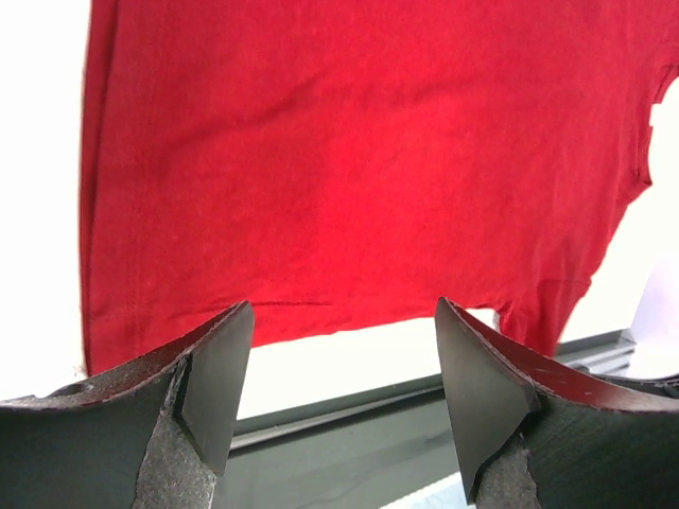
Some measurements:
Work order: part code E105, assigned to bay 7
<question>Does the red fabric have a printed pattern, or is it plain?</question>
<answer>Plain</answer>
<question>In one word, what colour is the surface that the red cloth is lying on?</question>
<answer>White</answer>
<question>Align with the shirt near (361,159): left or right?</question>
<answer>right</answer>
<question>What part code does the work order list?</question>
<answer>E105</answer>
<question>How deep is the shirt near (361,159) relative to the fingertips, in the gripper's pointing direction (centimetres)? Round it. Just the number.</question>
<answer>16</answer>
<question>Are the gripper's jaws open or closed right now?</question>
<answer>Open</answer>
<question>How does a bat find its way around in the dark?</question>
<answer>Many bats use echolocation, making calls and listening for the echoes.</answer>
